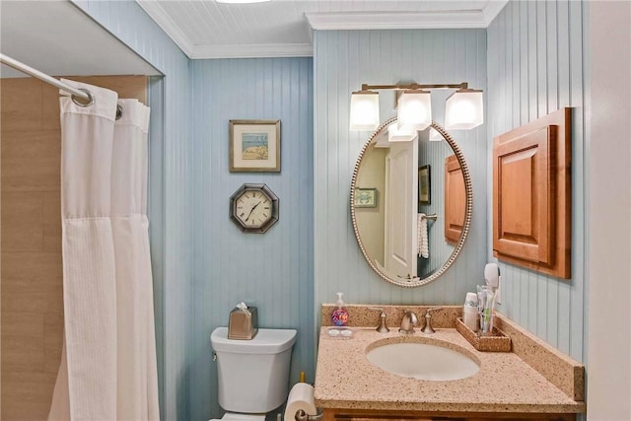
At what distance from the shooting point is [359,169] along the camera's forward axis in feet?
6.22

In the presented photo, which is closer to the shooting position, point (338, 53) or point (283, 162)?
point (338, 53)

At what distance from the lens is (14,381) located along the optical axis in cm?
200

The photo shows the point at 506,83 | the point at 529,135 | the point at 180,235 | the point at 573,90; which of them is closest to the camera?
the point at 573,90

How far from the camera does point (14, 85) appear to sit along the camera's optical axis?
2.02 m

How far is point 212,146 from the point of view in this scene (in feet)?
7.47

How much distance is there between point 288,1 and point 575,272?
157cm

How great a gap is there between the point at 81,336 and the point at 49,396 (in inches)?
34.1

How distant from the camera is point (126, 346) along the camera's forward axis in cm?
164

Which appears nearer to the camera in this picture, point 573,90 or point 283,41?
point 573,90

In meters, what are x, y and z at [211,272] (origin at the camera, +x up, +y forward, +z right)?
(-0.36, 2.28, -0.61)

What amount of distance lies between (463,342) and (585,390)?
55 cm

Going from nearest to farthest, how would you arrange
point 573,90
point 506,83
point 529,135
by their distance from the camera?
point 573,90 → point 529,135 → point 506,83

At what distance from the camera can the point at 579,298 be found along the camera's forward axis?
1.18 m

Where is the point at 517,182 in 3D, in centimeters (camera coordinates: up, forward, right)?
(11, 154, 80)

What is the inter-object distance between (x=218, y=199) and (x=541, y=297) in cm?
168

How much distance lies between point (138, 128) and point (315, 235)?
938 millimetres

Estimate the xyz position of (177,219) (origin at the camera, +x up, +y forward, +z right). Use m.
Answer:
(-0.05, 2.10, -0.74)

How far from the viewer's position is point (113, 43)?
1.54 m

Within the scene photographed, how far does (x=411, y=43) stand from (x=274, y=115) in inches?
32.9

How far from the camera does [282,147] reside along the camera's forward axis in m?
2.26

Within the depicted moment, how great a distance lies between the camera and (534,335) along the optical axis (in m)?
1.44
